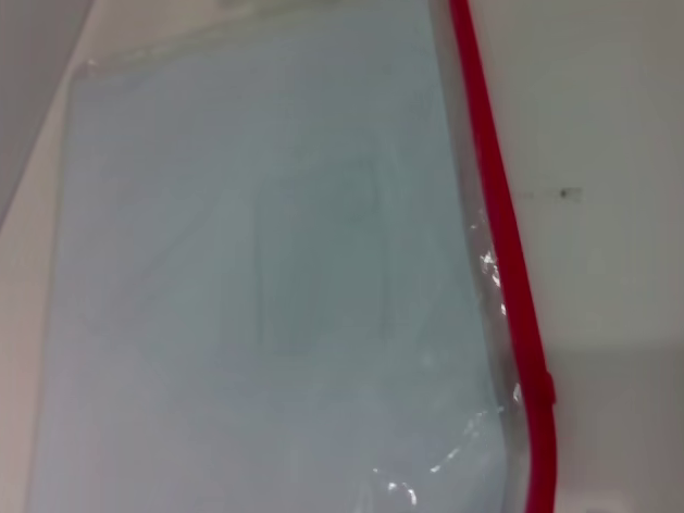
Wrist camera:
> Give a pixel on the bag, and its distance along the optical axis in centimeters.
x=268, y=301, 29.6 cm
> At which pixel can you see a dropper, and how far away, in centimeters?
Not in this picture.
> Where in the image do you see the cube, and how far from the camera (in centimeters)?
Cube not found.
